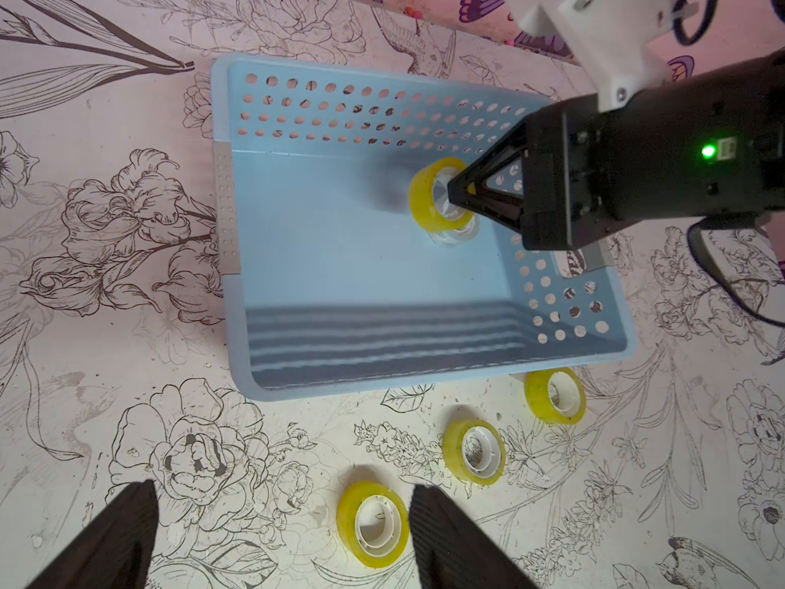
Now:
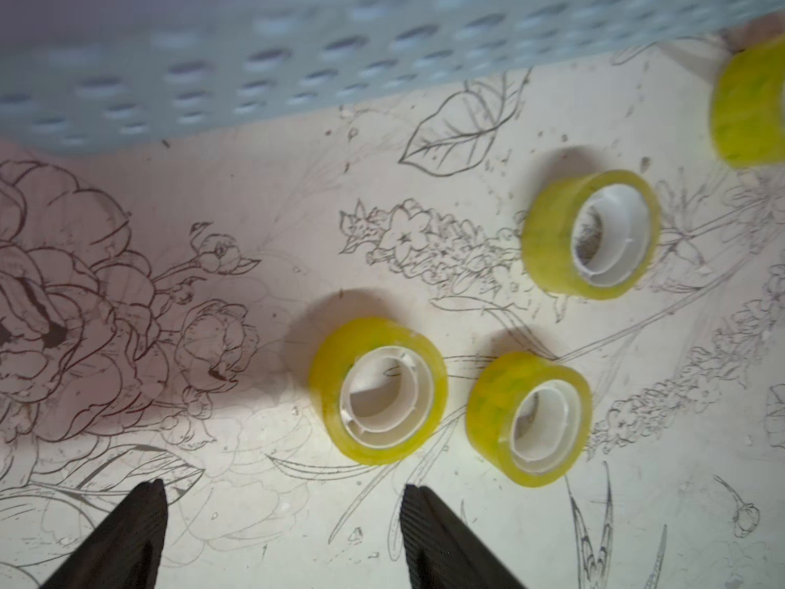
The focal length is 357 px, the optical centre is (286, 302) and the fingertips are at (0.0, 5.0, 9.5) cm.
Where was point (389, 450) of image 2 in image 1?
[380, 559]
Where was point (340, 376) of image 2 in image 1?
[354, 509]
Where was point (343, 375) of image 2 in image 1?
[356, 508]
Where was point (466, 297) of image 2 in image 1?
[417, 476]
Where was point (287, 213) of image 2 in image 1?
[330, 422]
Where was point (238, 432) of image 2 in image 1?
[297, 542]
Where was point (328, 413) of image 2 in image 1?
[348, 531]
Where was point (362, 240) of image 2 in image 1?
[364, 439]
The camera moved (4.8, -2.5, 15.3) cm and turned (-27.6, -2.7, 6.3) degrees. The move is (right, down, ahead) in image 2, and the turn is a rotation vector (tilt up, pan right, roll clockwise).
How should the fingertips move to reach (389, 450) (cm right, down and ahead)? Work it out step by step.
In image 1: (380, 559)
Lens distortion: small, but non-square pixels can throw off triangulation
Depth by eye: about 12.9 cm
Right of the camera: about 3.7 cm
Down from the camera: about 5.0 cm
Offset = (right, down, depth) - fingertips = (3.7, 5.0, 12.9) - (0.0, 5.0, 9.5) = (3.7, 0.0, 3.4) cm
Would the fingertips close on that exact spot? no
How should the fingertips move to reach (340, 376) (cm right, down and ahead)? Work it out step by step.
In image 1: (354, 509)
Lens distortion: small, but non-square pixels can throw off triangulation
Depth by eye: about 12.1 cm
Right of the camera: about 1.8 cm
Down from the camera: about 2.3 cm
Offset = (right, down, depth) - fingertips = (1.8, 2.3, 12.1) - (0.0, 5.0, 9.5) = (1.8, -2.7, 2.6) cm
Would the fingertips close on that exact spot? no
